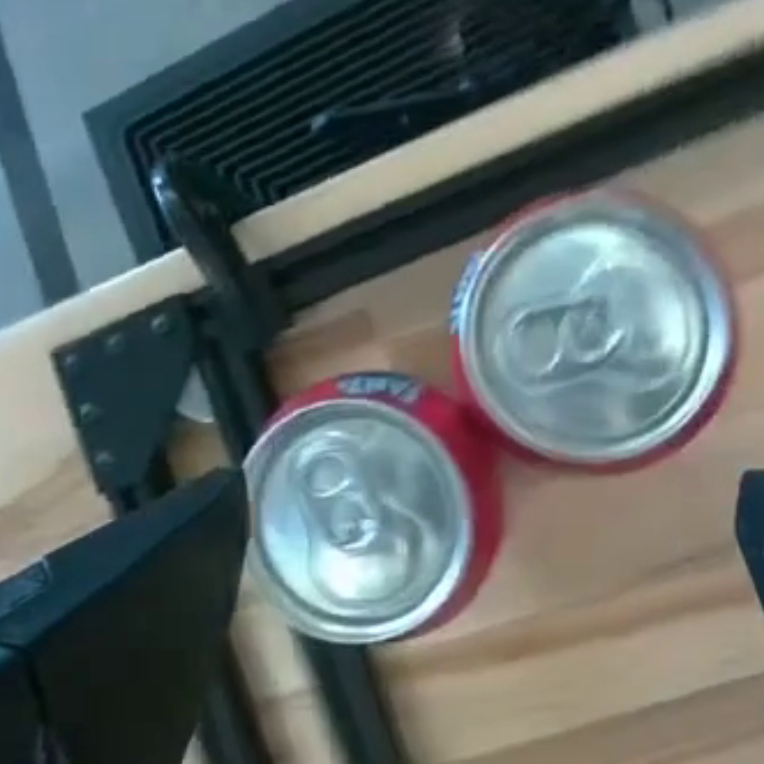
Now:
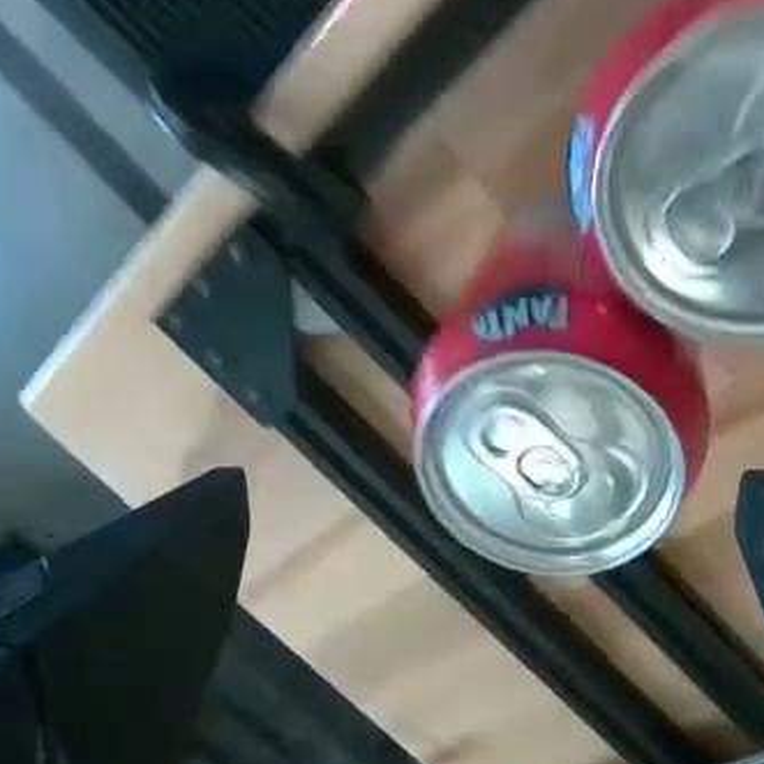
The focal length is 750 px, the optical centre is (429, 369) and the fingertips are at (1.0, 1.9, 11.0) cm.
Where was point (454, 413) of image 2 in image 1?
[294, 442]
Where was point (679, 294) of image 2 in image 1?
[508, 398]
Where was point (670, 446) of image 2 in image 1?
[459, 541]
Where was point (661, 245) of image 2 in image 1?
[503, 348]
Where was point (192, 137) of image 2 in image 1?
[179, 213]
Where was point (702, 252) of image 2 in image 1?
[534, 367]
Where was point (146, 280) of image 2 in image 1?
[64, 322]
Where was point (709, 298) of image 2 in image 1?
[529, 407]
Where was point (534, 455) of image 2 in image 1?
[343, 508]
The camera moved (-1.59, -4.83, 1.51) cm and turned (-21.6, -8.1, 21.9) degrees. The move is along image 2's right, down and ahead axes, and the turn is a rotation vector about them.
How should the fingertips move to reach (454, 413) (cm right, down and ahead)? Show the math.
Same point in image 1: (294, 442)
Lens distortion: small
Without the rotation = (294, 442) rotated by (21.6, 8.1, -21.9) degrees = (381, 187)
Disparity in y = 187 − 413 = -226 px
Pixels from centre = 187 − 369 = -182 px
Depth = (focal length × move down − pixels from centre × move ahead) / disparity = (750 × (-4.83) − (-182) × 1.51) / (-226) = (-3622.5 − (-274.82)) / (-226) = -3347.68 / (-226) = 14.8 cm
Right of the camera = (x − centre x) × depth / focal length = (454 − 429) × 14.8 / 750 = 0.5 cm
Down from the camera = (y − centre y) × depth / focal length = (413 − 369) × 14.8 / 750 = 0.9 cm
From the fingertips = (right, down, depth) − fingertips = (0.5, 0.9, 14.8) − (1.0, 1.9, 11.0) = (-0.5, -1.0, 3.8) cm
Between the fingers? no
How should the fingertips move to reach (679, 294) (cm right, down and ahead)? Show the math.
Same point in image 1: (508, 398)
Lens distortion: small
Without the rotation = (508, 398) rotated by (21.6, 8.1, -21.9) degrees = (574, 51)
Disparity in y = 51 − 294 = -243 px
Pixels from centre = 51 − 369 = -318 px
Depth = (focal length × move down − pixels from centre × move ahead) / disparity = (750 × (-4.83) − (-318) × 1.51) / (-243) = (-3622.5 − (-480.18)) / (-243) = -3142.32 / (-243) = 12.9 cm
Right of the camera = (x − centre x) × depth / focal length = (679 − 429) × 12.9 / 750 = 4.3 cm
Down from the camera = (y − centre y) × depth / focal length = (294 − 369) × 12.9 / 750 = -1.3 cm
From the fingertips = (right, down, depth) − fingertips = (4.3, -1.3, 12.9) − (1.0, 1.9, 11.0) = (3.3, -3.2, 1.9) cm
Between the fingers? no
